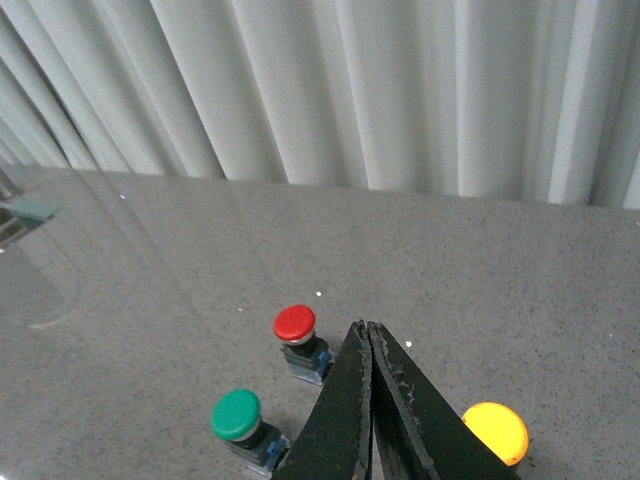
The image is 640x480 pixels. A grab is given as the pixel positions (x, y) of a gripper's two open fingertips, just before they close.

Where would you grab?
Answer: [[272, 355], [332, 328]]

